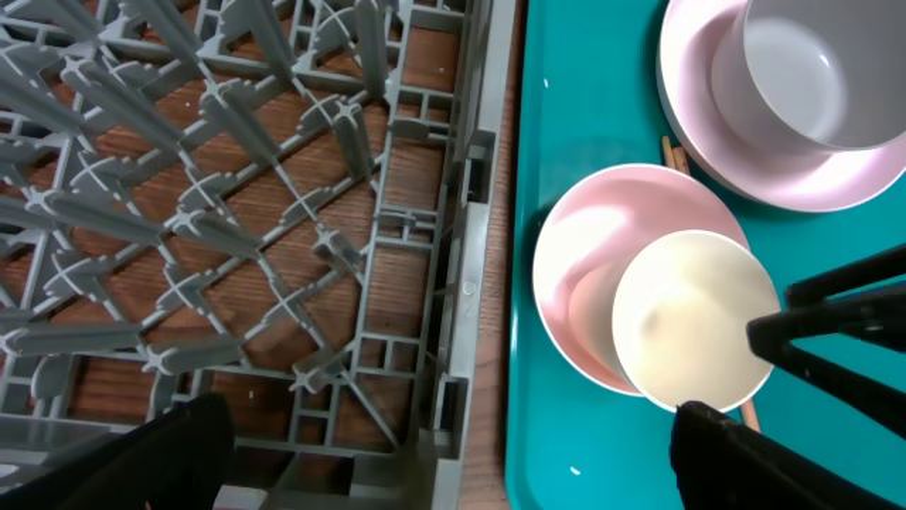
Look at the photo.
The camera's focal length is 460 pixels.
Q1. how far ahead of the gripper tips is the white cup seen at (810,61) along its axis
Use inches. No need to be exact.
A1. 10in

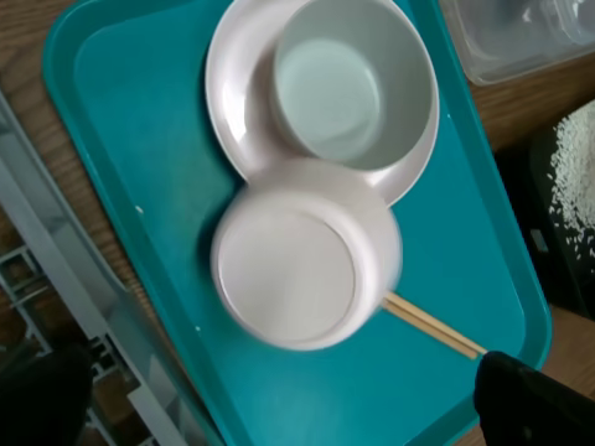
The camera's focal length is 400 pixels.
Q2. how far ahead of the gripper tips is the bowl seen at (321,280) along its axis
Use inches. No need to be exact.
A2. 3in

